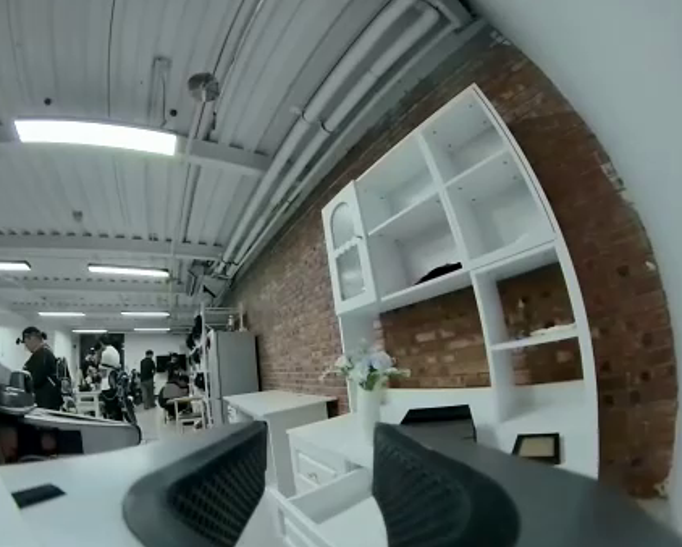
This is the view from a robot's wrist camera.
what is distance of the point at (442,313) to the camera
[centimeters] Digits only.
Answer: 111.0
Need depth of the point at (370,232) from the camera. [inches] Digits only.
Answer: 44.2
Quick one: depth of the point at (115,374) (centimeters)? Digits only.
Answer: 242.0
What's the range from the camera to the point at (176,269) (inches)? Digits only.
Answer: 147.1
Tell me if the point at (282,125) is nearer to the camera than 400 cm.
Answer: yes
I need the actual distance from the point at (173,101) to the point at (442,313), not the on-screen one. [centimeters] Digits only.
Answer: 220.9
